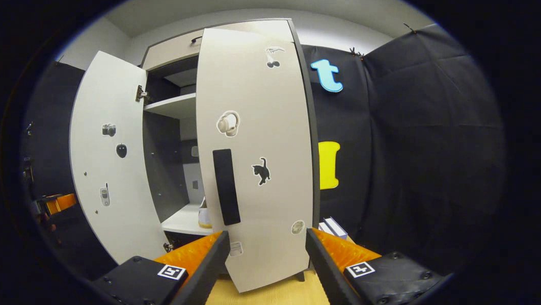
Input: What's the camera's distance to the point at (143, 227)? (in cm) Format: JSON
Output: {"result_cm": 31.1}
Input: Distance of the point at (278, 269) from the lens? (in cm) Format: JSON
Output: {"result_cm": 36.3}
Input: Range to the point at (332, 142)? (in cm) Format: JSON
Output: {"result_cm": 86.5}
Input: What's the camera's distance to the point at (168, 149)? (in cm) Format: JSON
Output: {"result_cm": 54.7}
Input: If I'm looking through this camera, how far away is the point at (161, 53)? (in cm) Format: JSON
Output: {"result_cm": 34.5}
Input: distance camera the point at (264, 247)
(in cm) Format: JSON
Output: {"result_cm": 33.8}
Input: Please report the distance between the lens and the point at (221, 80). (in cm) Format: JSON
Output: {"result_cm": 28.8}
